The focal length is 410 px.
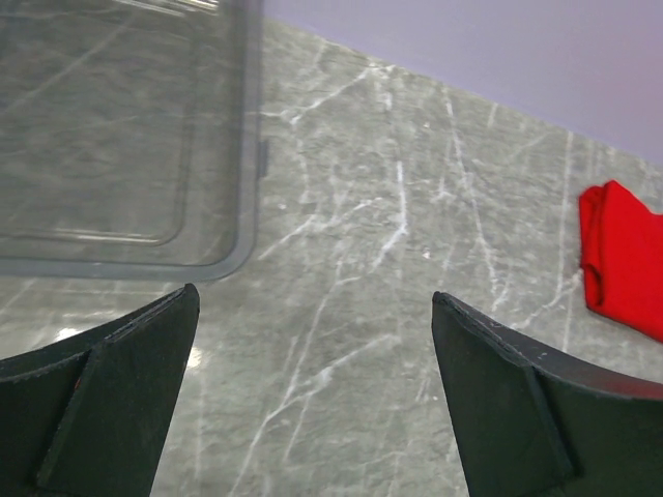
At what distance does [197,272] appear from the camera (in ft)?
0.968

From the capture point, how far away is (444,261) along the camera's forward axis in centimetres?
48.3

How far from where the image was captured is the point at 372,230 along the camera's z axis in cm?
46.6

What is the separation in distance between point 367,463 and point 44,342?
295 mm

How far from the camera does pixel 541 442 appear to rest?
72 millimetres

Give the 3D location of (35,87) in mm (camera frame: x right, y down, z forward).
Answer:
(-291, -162, 396)

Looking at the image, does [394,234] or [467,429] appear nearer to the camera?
[467,429]

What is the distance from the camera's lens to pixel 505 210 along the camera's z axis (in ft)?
1.797

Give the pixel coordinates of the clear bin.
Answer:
(125, 136)

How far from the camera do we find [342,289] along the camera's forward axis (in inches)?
16.79

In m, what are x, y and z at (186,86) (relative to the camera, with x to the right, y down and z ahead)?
(-0.161, -0.185, 0.453)

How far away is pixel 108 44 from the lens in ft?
1.440

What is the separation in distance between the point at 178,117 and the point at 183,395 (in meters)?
0.285

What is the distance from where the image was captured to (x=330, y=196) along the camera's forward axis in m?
0.463

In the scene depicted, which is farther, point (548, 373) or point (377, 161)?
point (377, 161)

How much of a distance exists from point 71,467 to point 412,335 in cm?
38.4

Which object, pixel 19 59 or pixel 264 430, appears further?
pixel 19 59

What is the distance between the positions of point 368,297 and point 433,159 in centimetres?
22.2
